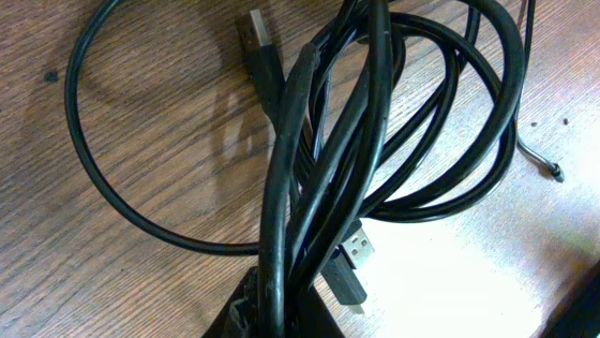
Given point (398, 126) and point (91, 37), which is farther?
point (398, 126)

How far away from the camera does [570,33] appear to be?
0.243 m

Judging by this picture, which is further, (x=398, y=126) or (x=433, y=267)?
(x=433, y=267)

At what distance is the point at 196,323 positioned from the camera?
152 mm

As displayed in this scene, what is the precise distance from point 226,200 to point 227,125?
0.103 ft

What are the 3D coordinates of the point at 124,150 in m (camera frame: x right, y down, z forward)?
(-0.062, -0.007, 0.121)

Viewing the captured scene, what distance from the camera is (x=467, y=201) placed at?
120 mm

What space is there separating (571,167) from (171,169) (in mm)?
314

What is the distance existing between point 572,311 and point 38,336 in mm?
440

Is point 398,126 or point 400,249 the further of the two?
point 400,249

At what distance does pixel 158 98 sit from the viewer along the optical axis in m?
0.122

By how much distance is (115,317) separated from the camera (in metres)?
0.133

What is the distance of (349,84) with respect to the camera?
16.2 centimetres

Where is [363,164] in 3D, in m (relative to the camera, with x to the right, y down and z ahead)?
(0.015, -0.001, 0.081)

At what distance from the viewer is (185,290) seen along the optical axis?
14.6cm

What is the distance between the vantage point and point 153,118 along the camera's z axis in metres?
0.123

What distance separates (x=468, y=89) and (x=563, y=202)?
0.556 ft
